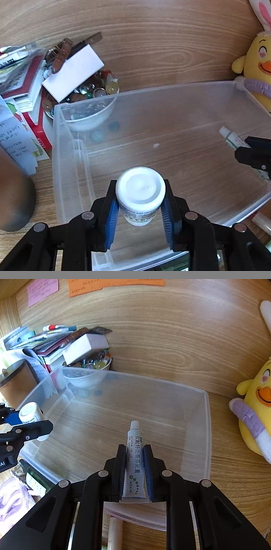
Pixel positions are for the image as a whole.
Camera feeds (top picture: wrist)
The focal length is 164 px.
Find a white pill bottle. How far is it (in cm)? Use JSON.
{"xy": [140, 193], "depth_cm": 9.2}
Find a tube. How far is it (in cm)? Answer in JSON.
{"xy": [232, 138], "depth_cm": 15.9}
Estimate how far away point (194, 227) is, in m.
0.067
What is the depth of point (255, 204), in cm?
9.8
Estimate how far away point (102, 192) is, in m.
0.180
